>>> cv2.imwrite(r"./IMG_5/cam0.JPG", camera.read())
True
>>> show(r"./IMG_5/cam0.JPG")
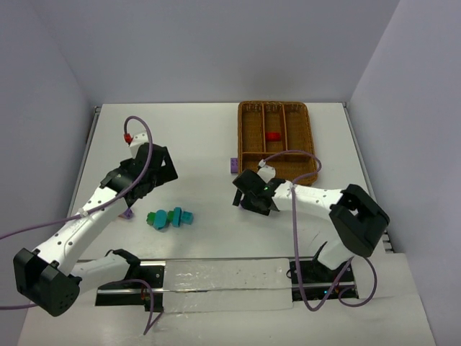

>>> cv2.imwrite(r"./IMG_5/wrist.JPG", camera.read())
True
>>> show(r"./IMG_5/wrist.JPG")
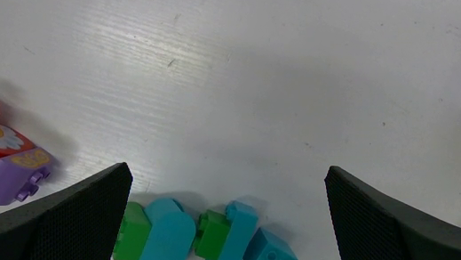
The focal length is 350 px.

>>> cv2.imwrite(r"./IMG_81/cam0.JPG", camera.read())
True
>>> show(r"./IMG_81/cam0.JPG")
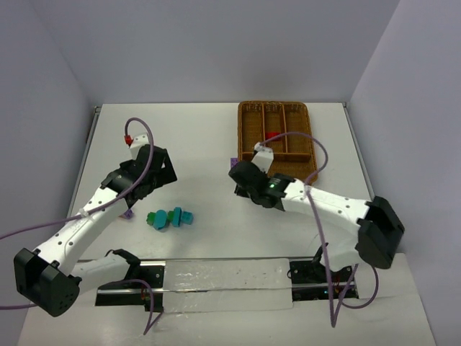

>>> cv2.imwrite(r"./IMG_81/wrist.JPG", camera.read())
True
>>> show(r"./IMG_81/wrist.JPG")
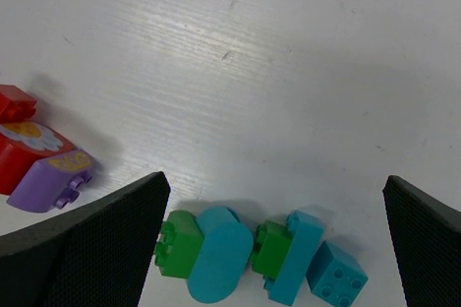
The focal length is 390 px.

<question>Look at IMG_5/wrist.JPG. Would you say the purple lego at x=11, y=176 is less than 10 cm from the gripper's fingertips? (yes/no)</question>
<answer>no</answer>
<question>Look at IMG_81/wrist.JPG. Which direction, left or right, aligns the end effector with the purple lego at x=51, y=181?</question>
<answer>left</answer>
